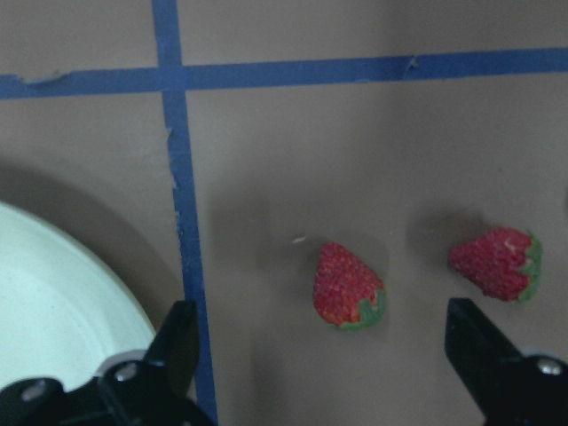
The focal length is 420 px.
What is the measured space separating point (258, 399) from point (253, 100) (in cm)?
15.1

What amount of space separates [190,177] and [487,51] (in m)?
0.137

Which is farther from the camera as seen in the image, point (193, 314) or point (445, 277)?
point (445, 277)

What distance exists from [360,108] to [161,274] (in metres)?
0.118

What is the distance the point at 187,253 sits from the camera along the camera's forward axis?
0.633 feet

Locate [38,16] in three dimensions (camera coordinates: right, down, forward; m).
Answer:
(-0.101, -0.078, 0.165)

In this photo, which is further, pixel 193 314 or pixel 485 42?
pixel 485 42

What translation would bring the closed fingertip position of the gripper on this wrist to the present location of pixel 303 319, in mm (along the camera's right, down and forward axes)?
(-5, 14, 46)

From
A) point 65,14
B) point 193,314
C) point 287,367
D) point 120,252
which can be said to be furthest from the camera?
point 287,367

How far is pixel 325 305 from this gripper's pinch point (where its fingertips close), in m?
0.019

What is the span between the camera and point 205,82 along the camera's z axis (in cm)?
17.3

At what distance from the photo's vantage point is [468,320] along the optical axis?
5.00 inches

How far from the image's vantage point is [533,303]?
20.5 cm

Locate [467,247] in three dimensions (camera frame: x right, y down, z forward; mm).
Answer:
(78, 16, 184)

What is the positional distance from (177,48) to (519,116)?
0.148m

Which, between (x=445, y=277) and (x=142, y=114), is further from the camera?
(x=445, y=277)

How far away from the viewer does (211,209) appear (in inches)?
7.39

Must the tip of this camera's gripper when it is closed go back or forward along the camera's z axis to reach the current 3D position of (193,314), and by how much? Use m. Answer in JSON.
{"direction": "back", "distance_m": 0.023}

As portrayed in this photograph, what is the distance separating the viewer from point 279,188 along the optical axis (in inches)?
7.32

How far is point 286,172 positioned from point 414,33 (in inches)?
3.07

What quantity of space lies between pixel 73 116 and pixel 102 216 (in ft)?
0.147

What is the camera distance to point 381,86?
175mm

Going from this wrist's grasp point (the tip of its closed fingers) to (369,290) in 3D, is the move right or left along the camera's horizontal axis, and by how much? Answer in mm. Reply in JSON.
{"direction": "right", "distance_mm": 22}

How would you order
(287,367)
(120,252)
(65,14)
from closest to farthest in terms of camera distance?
(65,14) → (120,252) → (287,367)

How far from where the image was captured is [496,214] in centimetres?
19.2

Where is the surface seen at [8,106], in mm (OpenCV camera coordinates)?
(-119, -44, 174)

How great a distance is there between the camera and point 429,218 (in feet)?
0.628
